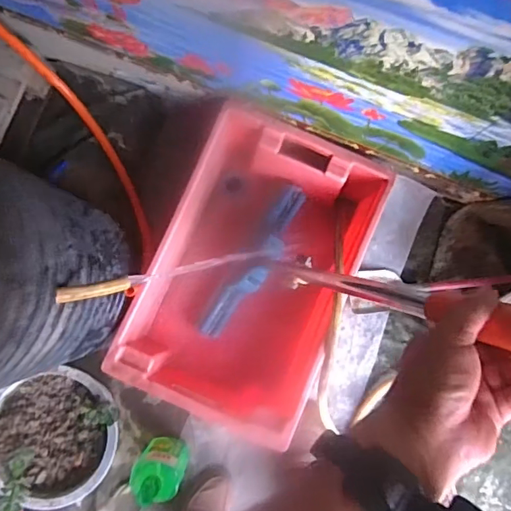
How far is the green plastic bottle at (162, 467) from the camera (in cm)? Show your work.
Opposite edges: (159, 436), (159, 503)
Actual size ≈ 13.6 cm
Size in the image = 503 − 436 = 67 px
Focal length ≈ 500 px
Depth = focal length × actual size / size in the image = 500 × 13.6 / 67 = 101.5 cm
